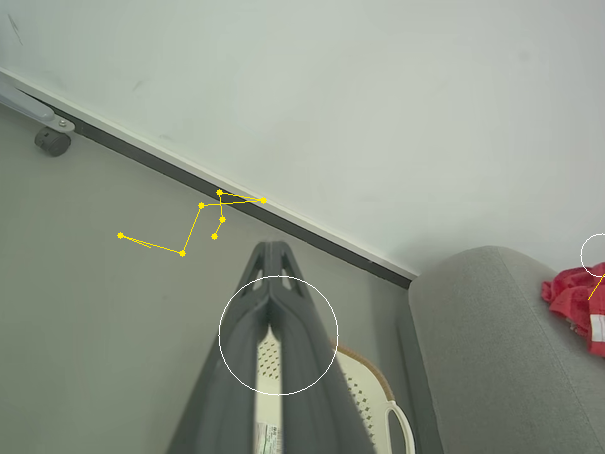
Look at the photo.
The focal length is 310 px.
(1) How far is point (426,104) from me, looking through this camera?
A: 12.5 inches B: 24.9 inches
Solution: B
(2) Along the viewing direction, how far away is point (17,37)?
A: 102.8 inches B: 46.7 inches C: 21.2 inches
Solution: C
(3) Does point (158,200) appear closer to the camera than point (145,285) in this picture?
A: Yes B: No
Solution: B
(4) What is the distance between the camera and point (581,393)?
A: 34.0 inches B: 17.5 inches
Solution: B
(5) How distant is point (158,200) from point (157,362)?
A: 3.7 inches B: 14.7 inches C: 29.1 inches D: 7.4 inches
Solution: B
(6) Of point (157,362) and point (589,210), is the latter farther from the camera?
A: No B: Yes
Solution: B
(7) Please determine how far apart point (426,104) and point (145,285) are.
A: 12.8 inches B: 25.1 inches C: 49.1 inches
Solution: B
